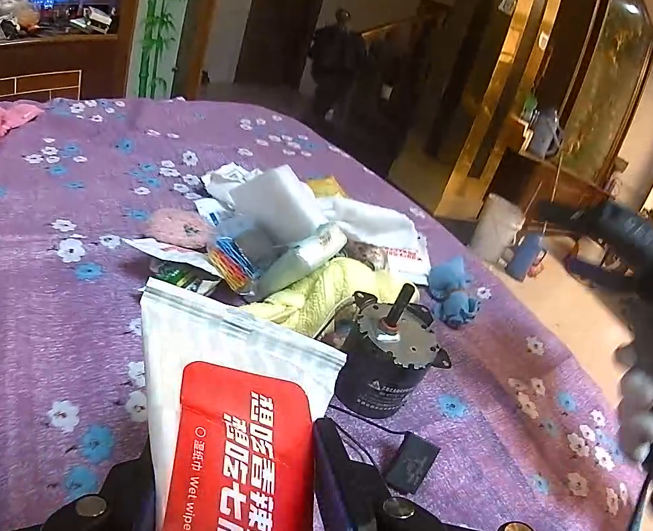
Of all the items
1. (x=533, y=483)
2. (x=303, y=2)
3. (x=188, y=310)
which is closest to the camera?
(x=188, y=310)

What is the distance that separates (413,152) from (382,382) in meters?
2.318

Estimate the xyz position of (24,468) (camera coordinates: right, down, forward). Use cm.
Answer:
(-14.5, 9.8, 14.4)

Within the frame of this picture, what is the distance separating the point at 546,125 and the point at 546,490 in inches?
103.81

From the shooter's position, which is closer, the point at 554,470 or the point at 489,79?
the point at 554,470

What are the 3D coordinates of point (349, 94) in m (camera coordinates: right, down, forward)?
(0.240, -1.394, 3.187)

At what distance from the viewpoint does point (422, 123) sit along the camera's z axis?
230.2 cm

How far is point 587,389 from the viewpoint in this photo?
1.228ft

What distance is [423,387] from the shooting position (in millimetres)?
300

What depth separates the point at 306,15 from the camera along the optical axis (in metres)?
4.193

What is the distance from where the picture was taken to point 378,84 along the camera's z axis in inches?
129.31

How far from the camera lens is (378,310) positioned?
271 mm

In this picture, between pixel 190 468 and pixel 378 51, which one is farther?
pixel 378 51

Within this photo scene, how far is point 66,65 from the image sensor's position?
3.056 ft

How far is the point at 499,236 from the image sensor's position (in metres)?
2.461

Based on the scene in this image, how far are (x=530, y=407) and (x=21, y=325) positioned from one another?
1.340ft

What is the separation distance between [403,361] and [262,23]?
4988 mm

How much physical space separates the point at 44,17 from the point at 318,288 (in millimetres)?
1277

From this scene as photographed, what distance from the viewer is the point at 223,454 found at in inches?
3.47

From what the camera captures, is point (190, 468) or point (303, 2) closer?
point (190, 468)

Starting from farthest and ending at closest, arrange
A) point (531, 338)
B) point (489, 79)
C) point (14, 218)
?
point (489, 79)
point (531, 338)
point (14, 218)

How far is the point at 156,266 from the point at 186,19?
1294mm

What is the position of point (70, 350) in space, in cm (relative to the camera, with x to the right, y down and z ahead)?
(-15.7, 5.0, 21.6)
